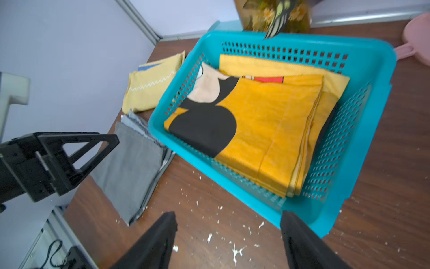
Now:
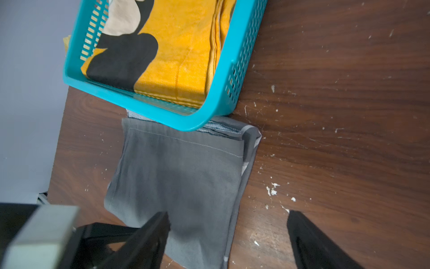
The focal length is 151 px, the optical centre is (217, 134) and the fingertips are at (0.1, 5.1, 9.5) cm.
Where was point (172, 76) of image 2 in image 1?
[257, 162]
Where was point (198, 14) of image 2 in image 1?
[280, 114]
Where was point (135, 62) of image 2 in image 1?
[217, 133]
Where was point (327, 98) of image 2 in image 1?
[389, 216]
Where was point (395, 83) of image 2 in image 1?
out of view
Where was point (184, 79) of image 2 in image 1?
[268, 168]
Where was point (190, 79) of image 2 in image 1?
[275, 171]
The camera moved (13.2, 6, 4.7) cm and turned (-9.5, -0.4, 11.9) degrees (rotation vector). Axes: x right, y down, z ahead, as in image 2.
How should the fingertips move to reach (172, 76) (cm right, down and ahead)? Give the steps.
In image 1: (257, 162)
Lens distortion: small
With the camera's turn undone = (257, 162) rotated by (9.5, 0.4, -11.9) degrees = (260, 128)
Parallax in x = 260 − 172 = 88 px
Pixels from centre = 260 − 217 = 43 px
Depth = (focal length × move right − pixels from centre × move ahead) / parallax = (151 × 13.2 − 43 × 4.7) / 88 = (1993.2 − 202.1) / 88 = 1791.1 / 88 = 20.4 cm
Right of the camera ≈ -6.0 cm
Down from the camera ≈ -7.3 cm
From the fingertips = (right, down, depth) − fingertips = (-6.0, -7.3, 20.4) − (0.1, 5.1, 9.5) = (-6.1, -12.4, 10.9) cm
Between the fingers? no
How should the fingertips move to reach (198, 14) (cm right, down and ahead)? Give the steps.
In image 1: (280, 114)
Lens distortion: small
With the camera's turn undone = (280, 114) rotated by (9.5, 0.4, -11.9) degrees = (276, 74)
Parallax in x = 276 − 198 = 78 px
Pixels from centre = 276 − 217 = 59 px
Depth = (focal length × move right − pixels from centre × move ahead) / parallax = (151 × 13.2 − 59 × 4.7) / 78 = (1993.2 − 277.3) / 78 = 1715.9 / 78 = 22.0 cm
Right of the camera ≈ -2.7 cm
Down from the camera ≈ -16.4 cm
From the fingertips = (right, down, depth) − fingertips = (-2.7, -16.4, 22.0) − (0.1, 5.1, 9.5) = (-2.8, -21.5, 12.5) cm
Between the fingers? no
